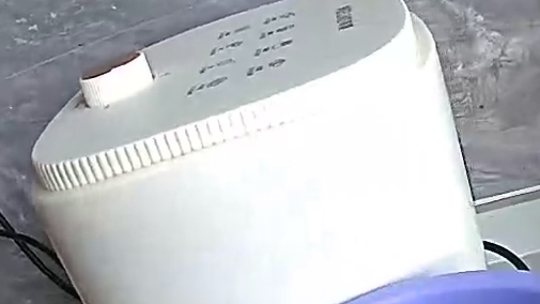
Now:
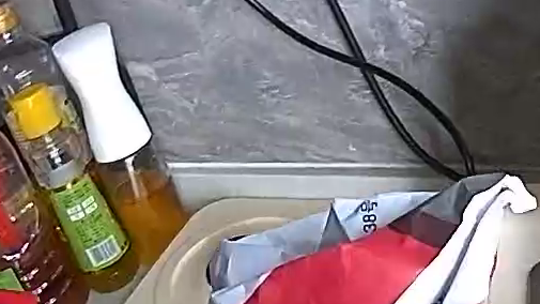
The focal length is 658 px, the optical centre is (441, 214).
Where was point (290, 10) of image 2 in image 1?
out of view
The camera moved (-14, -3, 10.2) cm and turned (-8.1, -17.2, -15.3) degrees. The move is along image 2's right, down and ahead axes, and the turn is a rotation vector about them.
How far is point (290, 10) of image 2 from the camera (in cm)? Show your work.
Match in image 1: out of view, so can't triangulate
Depth by eye: about 44.5 cm
